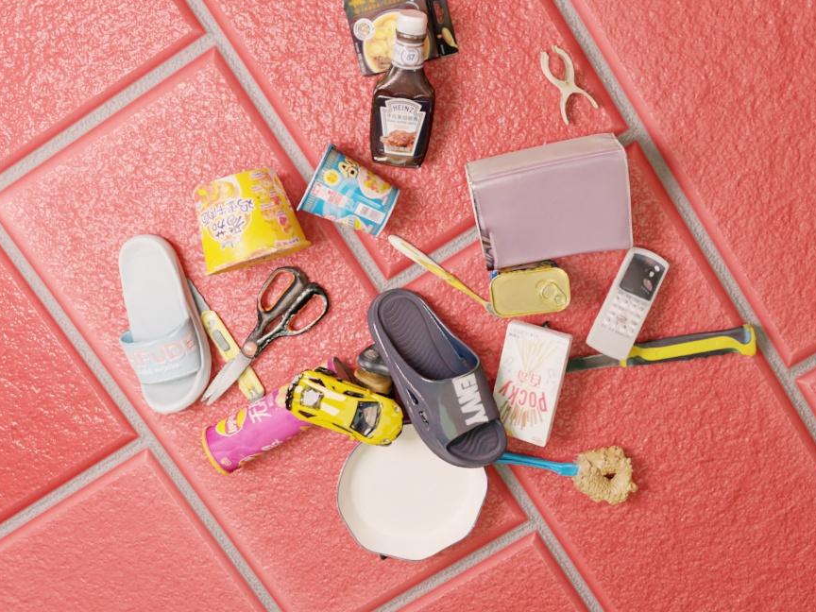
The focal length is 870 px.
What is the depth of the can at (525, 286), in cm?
113.8
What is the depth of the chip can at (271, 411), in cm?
117.9
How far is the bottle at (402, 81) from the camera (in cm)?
108.2
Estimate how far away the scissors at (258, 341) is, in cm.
118.0
